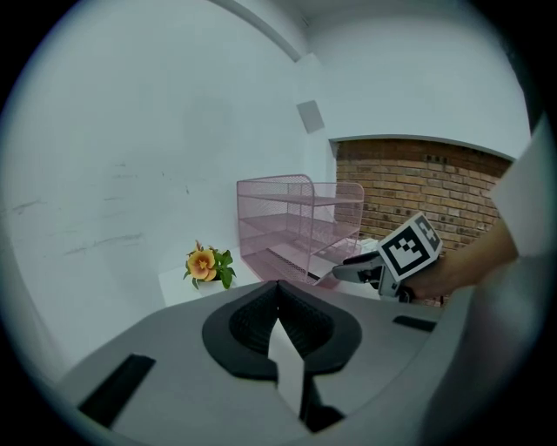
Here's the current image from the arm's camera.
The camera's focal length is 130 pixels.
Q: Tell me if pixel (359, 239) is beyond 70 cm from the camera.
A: Yes
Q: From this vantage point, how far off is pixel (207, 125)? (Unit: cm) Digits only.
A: 38.0
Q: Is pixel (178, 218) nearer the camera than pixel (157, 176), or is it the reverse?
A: pixel (157, 176)
